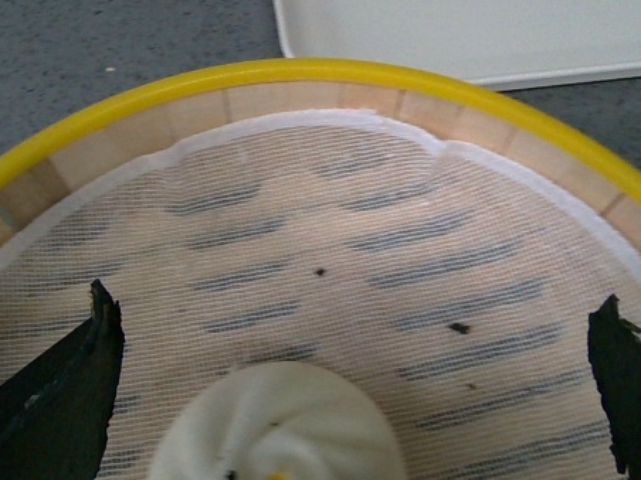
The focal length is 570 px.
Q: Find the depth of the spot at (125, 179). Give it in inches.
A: 6.6 inches.
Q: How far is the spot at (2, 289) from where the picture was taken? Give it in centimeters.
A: 15.3 centimeters.
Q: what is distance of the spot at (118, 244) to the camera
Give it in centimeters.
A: 16.8 centimeters.
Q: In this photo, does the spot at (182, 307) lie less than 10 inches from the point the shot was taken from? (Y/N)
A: Y.
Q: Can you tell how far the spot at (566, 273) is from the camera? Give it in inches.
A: 6.6 inches.
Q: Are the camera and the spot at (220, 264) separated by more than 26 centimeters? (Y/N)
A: N.
